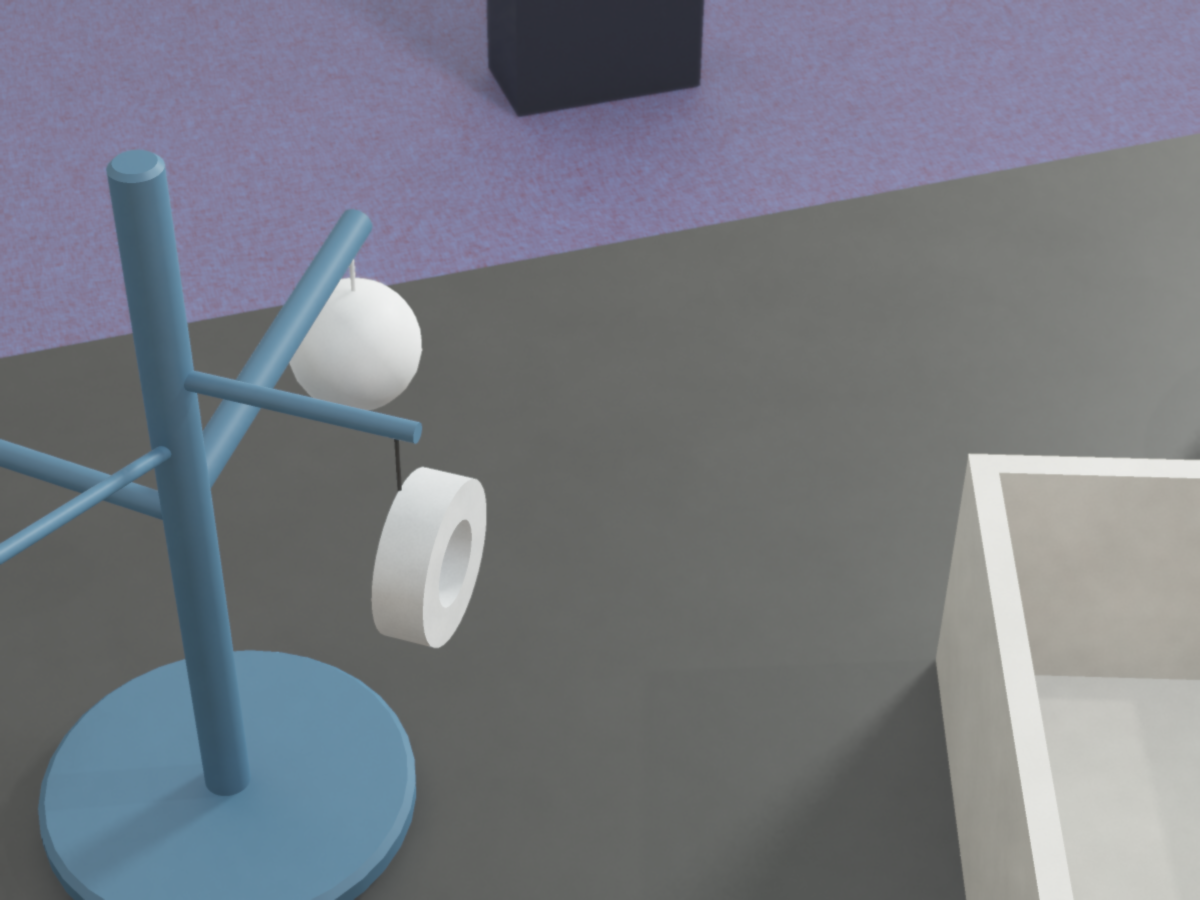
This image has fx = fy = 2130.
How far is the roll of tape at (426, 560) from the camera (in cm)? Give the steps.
True size ≈ 6.0 cm
Opposite edges: (407, 640), (449, 473)
Size in the image = √((449 - 407)² + (640 - 473)²) = 172 px
Depth = focal length · true size / size in the image = 2130 · 6.0 / 172 = 74.3 cm
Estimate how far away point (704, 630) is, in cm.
96.5
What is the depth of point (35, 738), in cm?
91.0
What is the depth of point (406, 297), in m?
1.16
